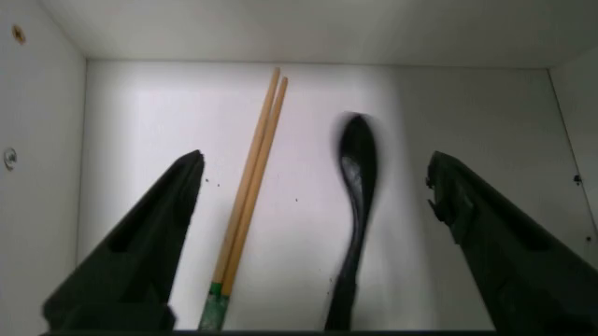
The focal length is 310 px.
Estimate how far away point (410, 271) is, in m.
0.23
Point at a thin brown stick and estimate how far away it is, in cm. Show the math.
Position in the image: (273, 121)
Opposite edges: (224, 294), (284, 78)
Size in the image = √((284 - 224)² + (294 - 78)²) = 224 px
Actual size ≈ 16.1 cm
Distance from the camera = focal length × actual size / size in the image = 310 × 16.1 / 224 = 22.3 cm
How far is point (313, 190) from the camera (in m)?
0.23
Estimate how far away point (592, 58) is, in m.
0.26
